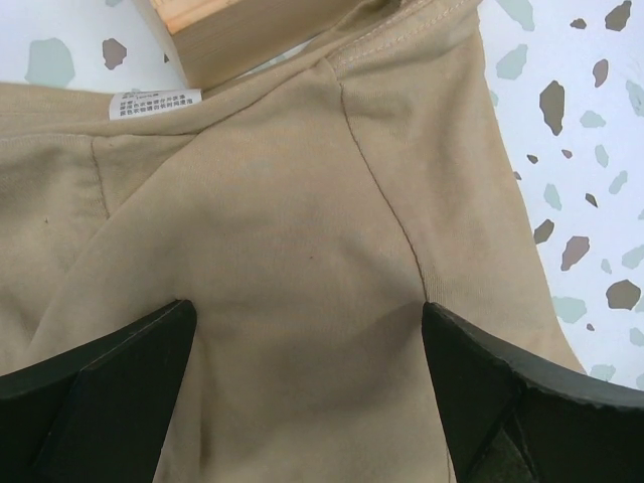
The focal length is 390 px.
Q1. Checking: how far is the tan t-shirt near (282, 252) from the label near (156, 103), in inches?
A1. I'd say 2.7 in.

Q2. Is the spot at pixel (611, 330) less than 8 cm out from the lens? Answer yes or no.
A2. no

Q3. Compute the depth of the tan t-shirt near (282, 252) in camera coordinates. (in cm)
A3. 15.2 cm from the camera.

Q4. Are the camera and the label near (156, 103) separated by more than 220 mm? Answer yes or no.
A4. no

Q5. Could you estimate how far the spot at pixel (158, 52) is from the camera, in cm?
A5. Roughly 14.8 cm.

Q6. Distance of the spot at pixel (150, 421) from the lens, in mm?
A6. Its depth is about 110 mm.

